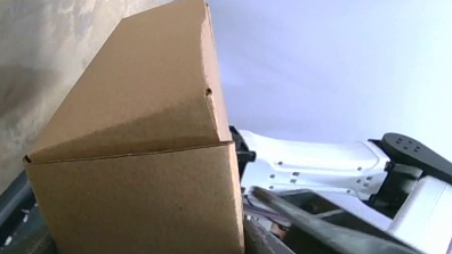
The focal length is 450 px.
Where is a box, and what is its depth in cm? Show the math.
Location: (132, 166)
Edge pixels: (48, 224), (238, 188)
Size in the image = √((238 - 48)² + (224 - 188)²) = 193 px
Real size ≈ 5.0 cm
Distance = focal length × real size / size in the image = 450 × 5.0 / 193 = 11.7 cm
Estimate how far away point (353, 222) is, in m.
0.262
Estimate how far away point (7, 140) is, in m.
0.260
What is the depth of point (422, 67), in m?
0.716
